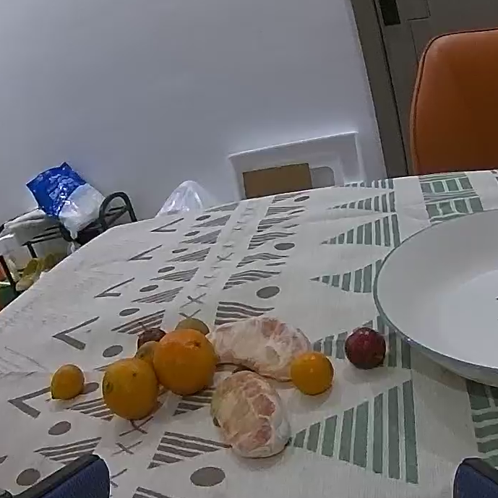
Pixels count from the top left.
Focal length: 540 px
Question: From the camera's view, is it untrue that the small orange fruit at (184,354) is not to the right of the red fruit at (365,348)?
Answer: No.

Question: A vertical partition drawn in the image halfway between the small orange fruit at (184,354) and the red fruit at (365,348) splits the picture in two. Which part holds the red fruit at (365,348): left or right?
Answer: Right.

